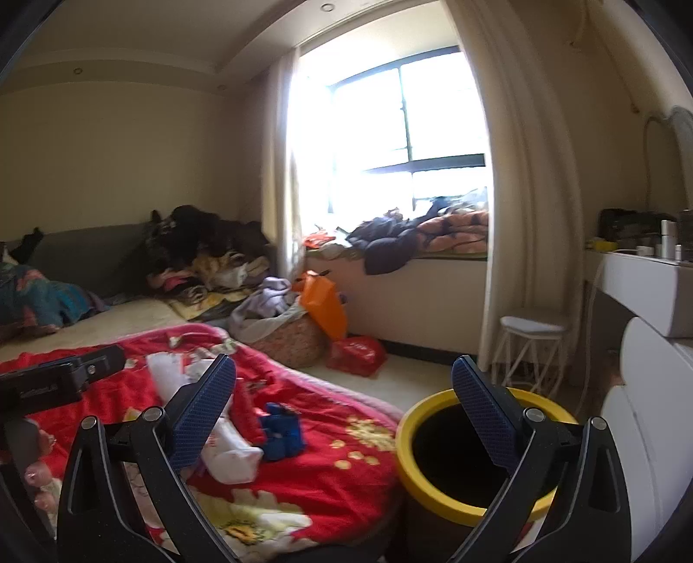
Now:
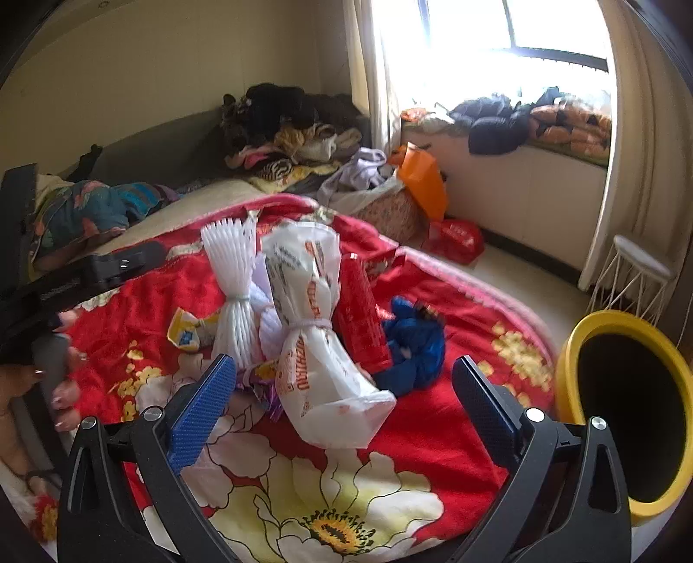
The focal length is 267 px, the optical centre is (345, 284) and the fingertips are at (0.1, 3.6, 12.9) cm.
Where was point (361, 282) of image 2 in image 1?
[243, 393]
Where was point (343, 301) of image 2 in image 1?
[234, 404]
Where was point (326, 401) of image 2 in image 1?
[224, 451]
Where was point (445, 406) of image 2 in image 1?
[306, 465]
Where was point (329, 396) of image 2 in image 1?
[226, 449]
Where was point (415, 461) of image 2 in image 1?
[289, 495]
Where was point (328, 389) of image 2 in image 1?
[225, 446]
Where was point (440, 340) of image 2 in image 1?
[298, 426]
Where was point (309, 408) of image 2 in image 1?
[216, 456]
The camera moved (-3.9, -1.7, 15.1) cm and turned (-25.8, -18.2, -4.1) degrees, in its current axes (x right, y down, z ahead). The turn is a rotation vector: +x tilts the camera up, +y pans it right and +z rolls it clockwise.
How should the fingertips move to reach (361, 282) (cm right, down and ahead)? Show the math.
Same point in image 1: (243, 393)
Lens distortion: too large to triangulate
Depth ≈ 20.0 cm
Right of the camera = (x - centre x) × depth / focal length = (361 - 345) × 20.0 / 267 = 1.2 cm
Down from the camera = (y - centre y) × depth / focal length = (282 - 284) × 20.0 / 267 = -0.1 cm
Offset = (right, down, depth) - fingertips = (1.2, -0.1, 20.0) - (0.1, 3.6, 12.9) = (1.1, -3.7, 7.1) cm
Would the fingertips close on that exact spot? no
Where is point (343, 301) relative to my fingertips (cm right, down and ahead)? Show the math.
Same point in image 1: (234, 404)
Lens distortion: too large to triangulate
Depth ≈ 19.5 cm
Right of the camera = (x - centre x) × depth / focal length = (343 - 345) × 19.5 / 267 = -0.1 cm
Down from the camera = (y - centre y) × depth / focal length = (301 - 284) × 19.5 / 267 = 1.2 cm
Offset = (right, down, depth) - fingertips = (-0.1, 1.2, 19.5) - (0.1, 3.6, 12.9) = (-0.2, -2.4, 6.6) cm
Would the fingertips close on that exact spot? no
